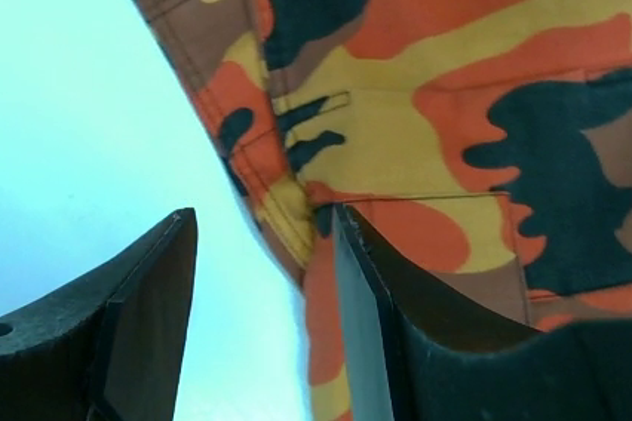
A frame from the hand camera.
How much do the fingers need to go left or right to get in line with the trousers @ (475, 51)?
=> right: 10.2 centimeters
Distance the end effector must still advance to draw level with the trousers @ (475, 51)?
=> 14.3 centimeters
